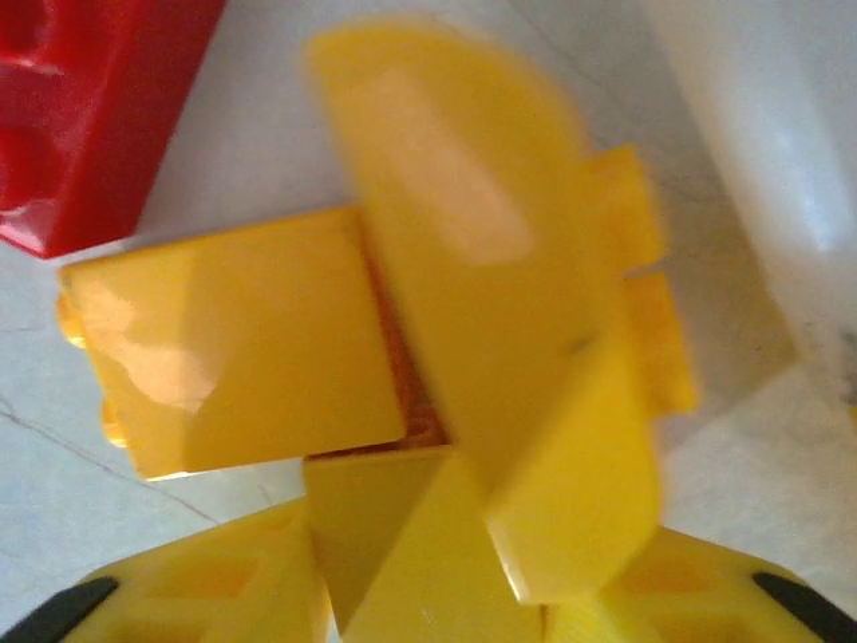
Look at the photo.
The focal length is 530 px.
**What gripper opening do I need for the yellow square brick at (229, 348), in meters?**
0.038 meters wide.

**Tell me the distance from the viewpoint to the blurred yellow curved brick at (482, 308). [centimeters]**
Roughly 5.8 centimeters from the viewpoint.

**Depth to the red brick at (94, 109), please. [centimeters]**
5.5 centimeters from the camera.

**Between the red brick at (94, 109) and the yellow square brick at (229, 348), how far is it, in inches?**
That's roughly 1.2 inches.

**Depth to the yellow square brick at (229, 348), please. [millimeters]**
Its depth is about 66 millimeters.

